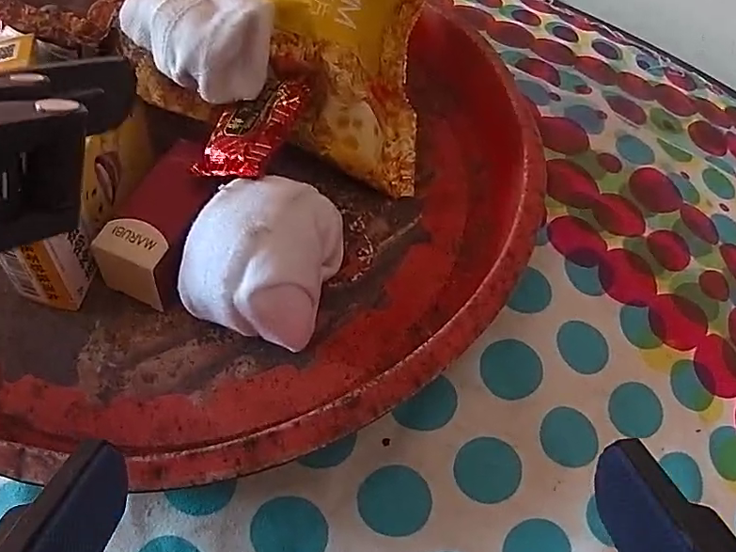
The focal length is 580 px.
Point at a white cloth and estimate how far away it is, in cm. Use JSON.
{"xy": [261, 254], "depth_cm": 18.4}
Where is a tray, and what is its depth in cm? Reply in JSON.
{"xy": [6, 381], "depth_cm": 18.8}
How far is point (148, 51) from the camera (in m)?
0.23
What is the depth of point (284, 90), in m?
0.22
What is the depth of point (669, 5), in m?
0.36
